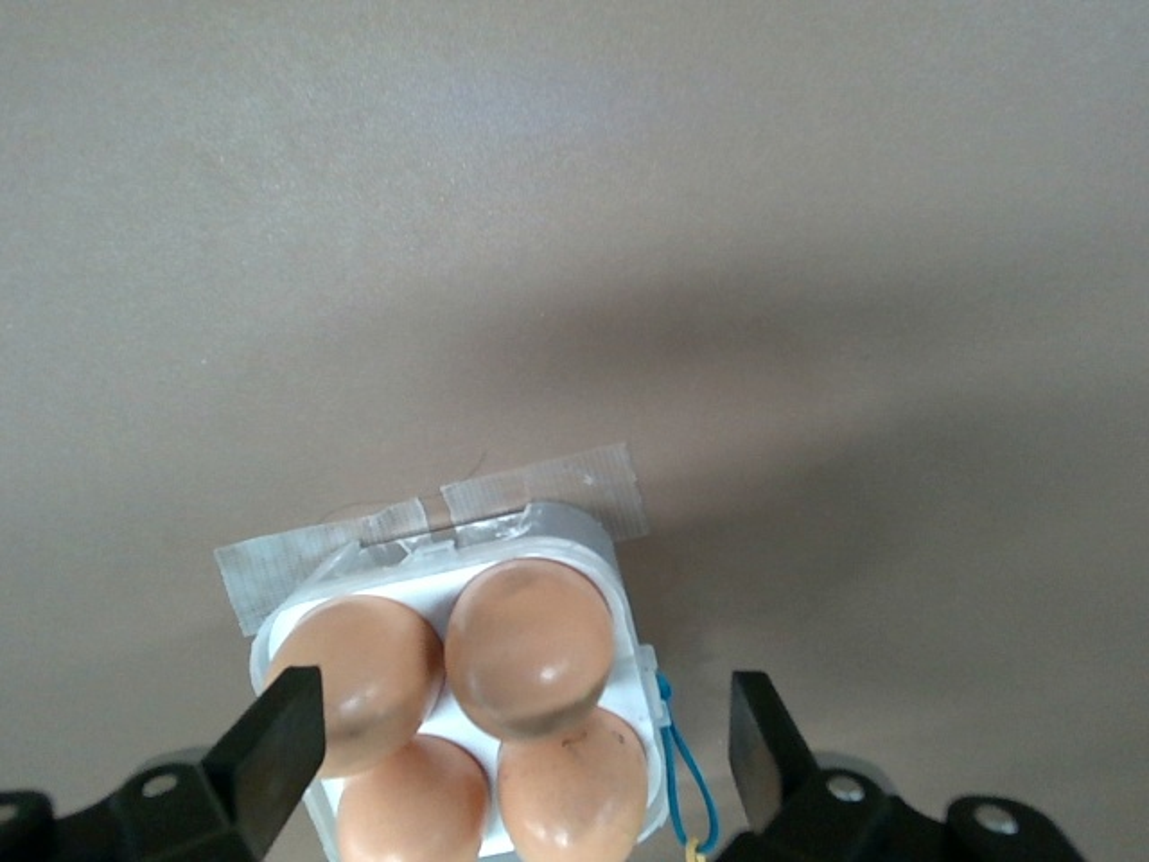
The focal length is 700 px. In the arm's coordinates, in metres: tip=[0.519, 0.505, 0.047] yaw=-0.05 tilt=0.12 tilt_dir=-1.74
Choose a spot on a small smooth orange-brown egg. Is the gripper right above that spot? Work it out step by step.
Small smooth orange-brown egg: at (417, 809)
Where the gripper would land: (533, 686)
Offset right in the image ~ -0.031 m
Offset up in the image ~ -0.040 m
Image right, in the arm's axes = (cos(yaw), sin(yaw)) = (cos(-0.05), sin(-0.05)) = (0.999, -0.050)
Image up, in the arm's axes = (-sin(yaw), cos(yaw)) = (0.050, 0.999)
Move = offset right * image right + offset up * image up = -0.031 * (0.999, -0.050) + (-0.040) * (0.050, 0.999) = (-0.033, -0.038) m
New position = tip + move = (0.519, 0.505) + (-0.033, -0.038) = (0.486, 0.467) m
Distance to move = sqrt((-0.033)**2 + (-0.038)**2) = 0.050 m
Lined up (within 0.02 m)? 0.050 >= 0.02, so no
